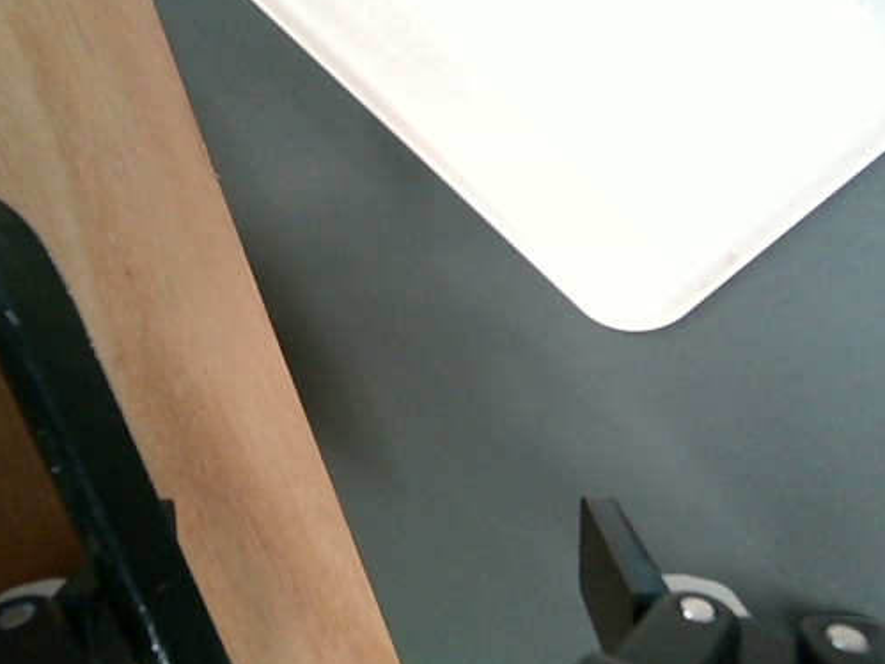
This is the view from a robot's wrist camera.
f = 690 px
How far is the handle bar at pixel [54, 402] from the fingertips, broken down into sideways, up-down and forward-back (millimeters)?

left: 42, up: 42, back: 52

